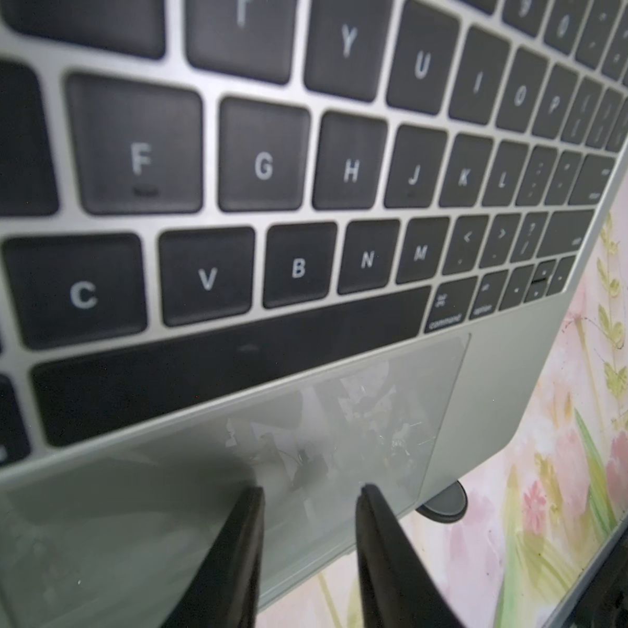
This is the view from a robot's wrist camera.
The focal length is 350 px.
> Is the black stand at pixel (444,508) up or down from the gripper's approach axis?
It's down.
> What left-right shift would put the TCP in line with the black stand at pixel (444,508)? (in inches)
2.5 in right, more or less.
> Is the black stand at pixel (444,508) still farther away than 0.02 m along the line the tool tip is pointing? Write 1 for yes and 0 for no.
1
